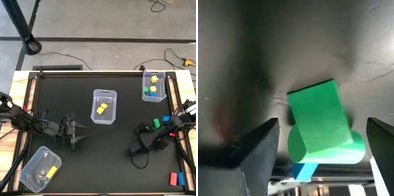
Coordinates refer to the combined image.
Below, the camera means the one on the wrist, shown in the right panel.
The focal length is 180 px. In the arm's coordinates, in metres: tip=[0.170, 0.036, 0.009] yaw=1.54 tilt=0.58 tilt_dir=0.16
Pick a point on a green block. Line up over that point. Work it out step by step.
Green block: at (322, 128)
Spot straight below the gripper: (327, 127)
Error right in the image ≈ -0.004 m
Error up in the image ≈ 0.002 m
Image right, in the arm's axes = (cos(yaw), sin(yaw)) = (cos(1.54), sin(1.54)) = (0.031, 1.000)
Image up, in the arm's axes = (-sin(yaw), cos(yaw)) = (-1.000, 0.031)
Move = error right × image right + error up × image up = -0.004 × (0.031, 1.000) + 0.002 × (-1.000, 0.031) = (-0.002, -0.004) m
Goal = tip + move = (0.170, 0.036) + (-0.002, -0.004) = (0.168, 0.032) m
Distance to move = √((-0.002)² + (-0.004)²) = 0.004 m
Lined up to begin with (within 0.02 m)? 0.004 < 0.02, so yes
